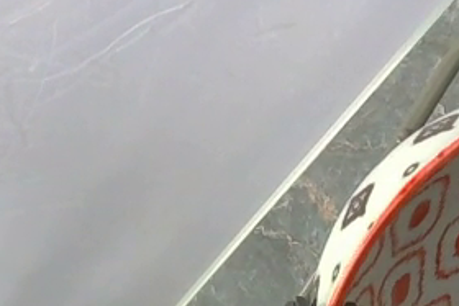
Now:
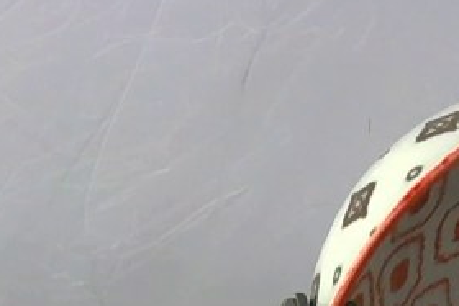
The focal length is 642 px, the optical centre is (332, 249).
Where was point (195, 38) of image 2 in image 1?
out of view
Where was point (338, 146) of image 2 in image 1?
out of view
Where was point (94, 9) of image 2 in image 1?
out of view
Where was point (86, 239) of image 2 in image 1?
out of view
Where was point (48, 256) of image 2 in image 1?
out of view
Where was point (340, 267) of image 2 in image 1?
moved
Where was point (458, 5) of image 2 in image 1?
out of view
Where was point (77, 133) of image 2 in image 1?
out of view
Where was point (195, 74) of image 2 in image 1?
out of view
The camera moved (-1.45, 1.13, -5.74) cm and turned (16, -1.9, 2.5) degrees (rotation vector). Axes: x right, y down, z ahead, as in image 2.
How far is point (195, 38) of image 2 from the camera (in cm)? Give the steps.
Match in image 1: out of view, so can't triangulate
Depth by eye: about 43.4 cm
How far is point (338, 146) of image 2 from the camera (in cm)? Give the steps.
Match in image 1: out of view, so can't triangulate
Depth by eye: about 49.1 cm
